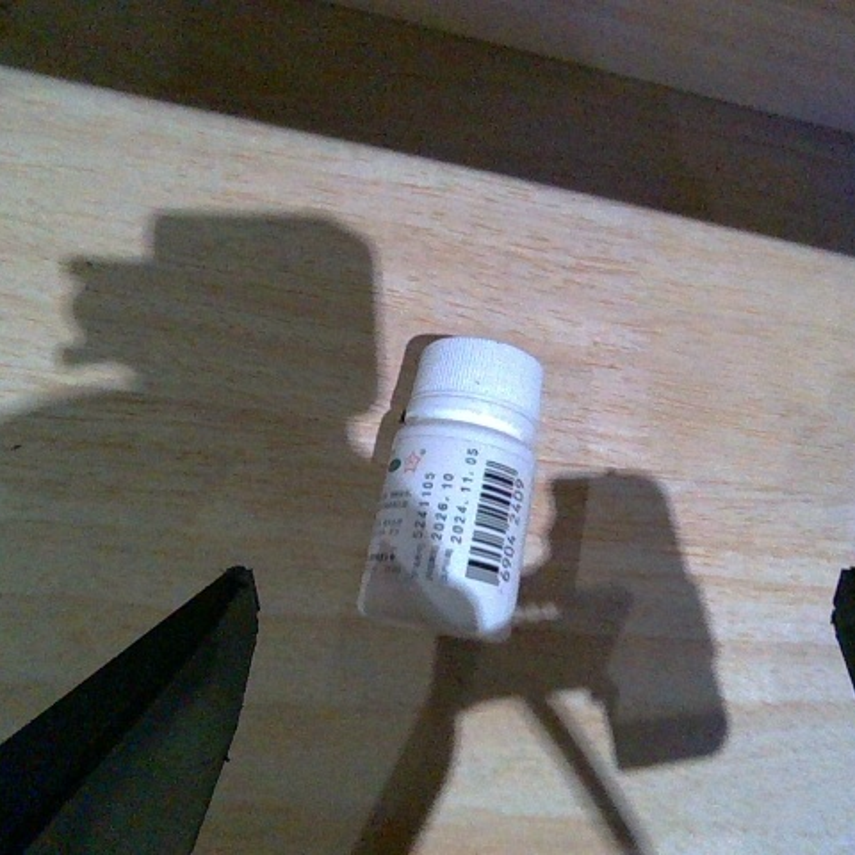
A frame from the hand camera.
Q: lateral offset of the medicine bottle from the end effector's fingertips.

1.3 cm to the left

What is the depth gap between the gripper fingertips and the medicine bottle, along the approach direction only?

approximately 3.1 cm

